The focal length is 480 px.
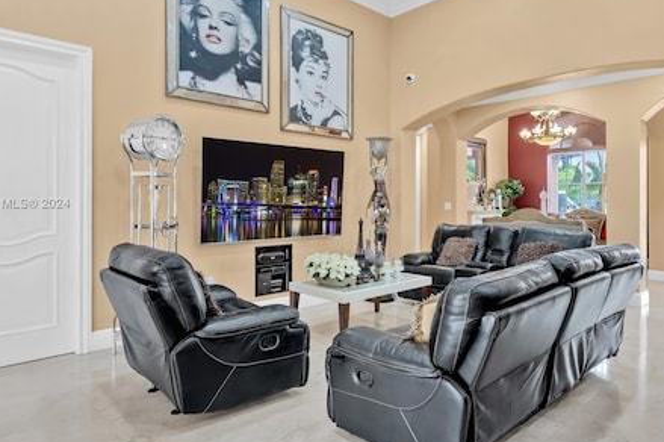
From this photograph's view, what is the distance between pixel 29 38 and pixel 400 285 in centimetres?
355

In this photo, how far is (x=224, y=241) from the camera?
4868 mm

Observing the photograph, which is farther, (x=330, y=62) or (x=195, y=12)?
(x=330, y=62)

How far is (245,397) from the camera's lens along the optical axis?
2.87m

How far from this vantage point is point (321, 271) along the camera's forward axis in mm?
4152

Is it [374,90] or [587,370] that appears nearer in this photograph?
[587,370]

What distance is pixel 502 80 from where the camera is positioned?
17.0 feet

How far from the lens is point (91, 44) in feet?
13.2

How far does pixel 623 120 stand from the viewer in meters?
6.16

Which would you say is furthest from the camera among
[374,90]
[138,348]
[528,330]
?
[374,90]

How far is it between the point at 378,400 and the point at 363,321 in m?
2.63

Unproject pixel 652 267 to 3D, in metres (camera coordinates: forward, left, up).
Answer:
(7.42, -5.15, -0.74)

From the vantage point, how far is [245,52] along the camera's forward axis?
494cm

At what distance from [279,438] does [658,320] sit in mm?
4384

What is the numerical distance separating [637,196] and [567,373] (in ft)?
13.5

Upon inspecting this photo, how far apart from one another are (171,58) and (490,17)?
11.4ft

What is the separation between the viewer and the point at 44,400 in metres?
3.17

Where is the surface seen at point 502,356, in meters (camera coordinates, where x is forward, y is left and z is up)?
(2.11, -0.76, -0.60)

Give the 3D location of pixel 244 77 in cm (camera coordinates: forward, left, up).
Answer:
(497, 90, 148)

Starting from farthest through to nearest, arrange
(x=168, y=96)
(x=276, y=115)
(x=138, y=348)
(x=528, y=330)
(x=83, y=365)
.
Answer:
(x=276, y=115)
(x=168, y=96)
(x=83, y=365)
(x=138, y=348)
(x=528, y=330)

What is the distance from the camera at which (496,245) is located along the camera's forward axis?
5.84 metres

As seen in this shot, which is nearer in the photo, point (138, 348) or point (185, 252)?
point (138, 348)

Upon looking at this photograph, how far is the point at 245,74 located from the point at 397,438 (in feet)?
12.8
